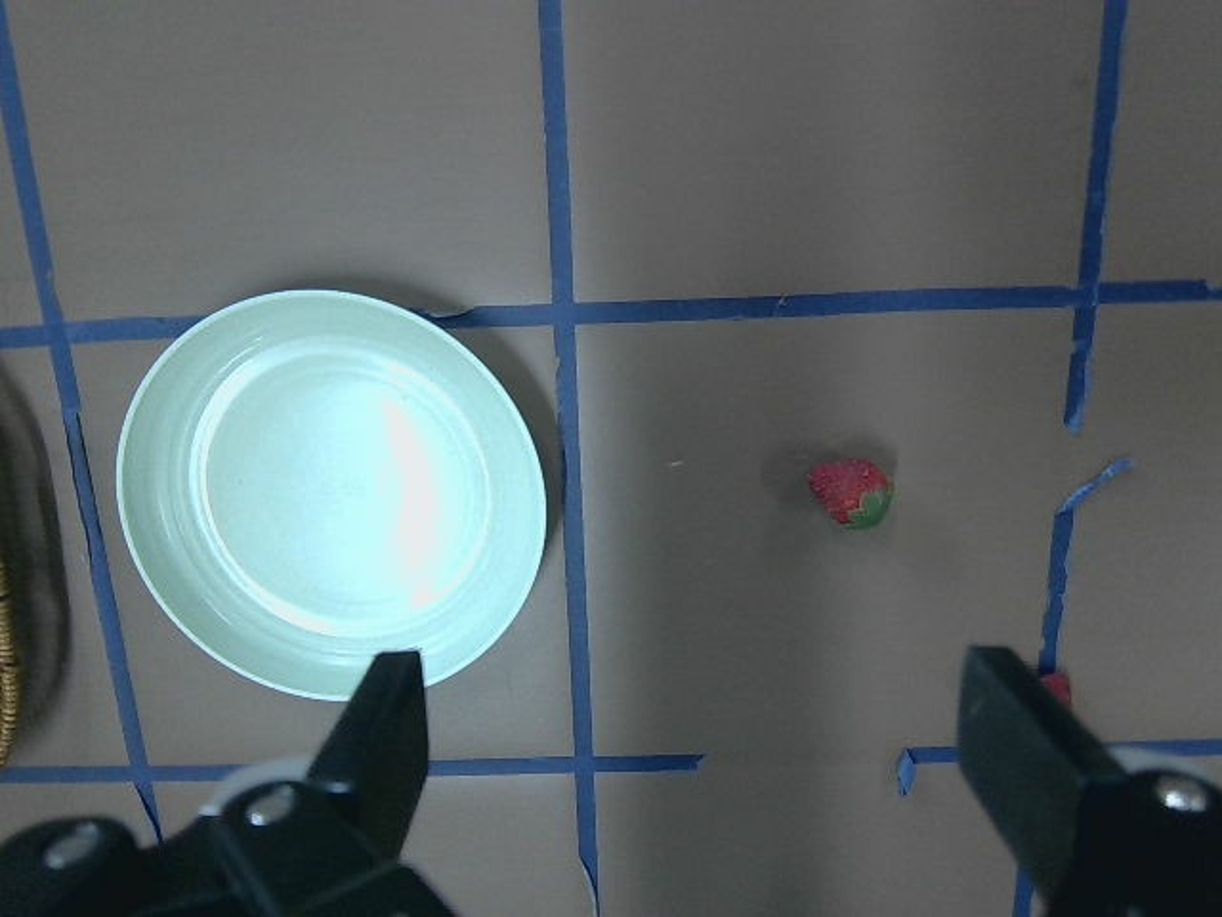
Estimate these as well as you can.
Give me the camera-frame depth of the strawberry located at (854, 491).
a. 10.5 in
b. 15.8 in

b.

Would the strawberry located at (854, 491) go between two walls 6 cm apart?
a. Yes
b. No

a.

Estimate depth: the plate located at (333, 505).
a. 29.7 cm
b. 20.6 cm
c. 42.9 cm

c.

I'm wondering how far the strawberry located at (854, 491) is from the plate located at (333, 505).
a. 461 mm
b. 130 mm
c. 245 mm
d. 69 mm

c.

